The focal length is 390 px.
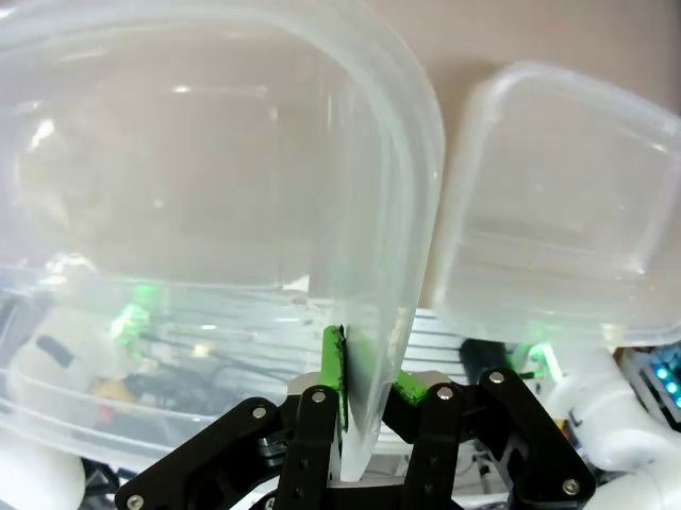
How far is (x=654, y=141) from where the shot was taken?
0.957ft

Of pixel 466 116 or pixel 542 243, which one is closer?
pixel 466 116

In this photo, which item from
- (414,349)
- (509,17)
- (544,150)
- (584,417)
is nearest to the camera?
(509,17)

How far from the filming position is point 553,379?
0.528 metres

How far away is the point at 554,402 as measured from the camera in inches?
20.43

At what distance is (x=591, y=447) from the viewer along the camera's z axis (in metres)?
0.422

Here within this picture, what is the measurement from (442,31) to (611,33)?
17.1 centimetres

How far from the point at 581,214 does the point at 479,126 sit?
146mm

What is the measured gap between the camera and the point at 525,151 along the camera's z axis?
1.019 ft

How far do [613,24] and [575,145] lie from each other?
0.427 feet

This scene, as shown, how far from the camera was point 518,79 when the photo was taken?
27.9 centimetres

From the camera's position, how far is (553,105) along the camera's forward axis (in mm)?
287

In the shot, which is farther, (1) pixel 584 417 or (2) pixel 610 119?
(1) pixel 584 417

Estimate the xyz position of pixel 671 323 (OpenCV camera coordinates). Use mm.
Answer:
(486, 90, 411)

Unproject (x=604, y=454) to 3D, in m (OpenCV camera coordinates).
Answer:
(0.366, 0.267, 0.399)

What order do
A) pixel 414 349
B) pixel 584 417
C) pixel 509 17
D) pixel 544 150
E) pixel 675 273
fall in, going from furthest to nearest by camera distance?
pixel 414 349
pixel 584 417
pixel 675 273
pixel 544 150
pixel 509 17

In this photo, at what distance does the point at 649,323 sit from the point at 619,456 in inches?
7.48

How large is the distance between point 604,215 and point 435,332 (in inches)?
13.24

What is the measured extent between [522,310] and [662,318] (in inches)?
9.90

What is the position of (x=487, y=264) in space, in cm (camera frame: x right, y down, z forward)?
(14.7, 0.1, 36.9)

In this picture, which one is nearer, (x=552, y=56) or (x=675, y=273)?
(x=552, y=56)

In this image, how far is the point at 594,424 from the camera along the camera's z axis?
0.430m

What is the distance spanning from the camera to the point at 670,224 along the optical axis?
0.336 m
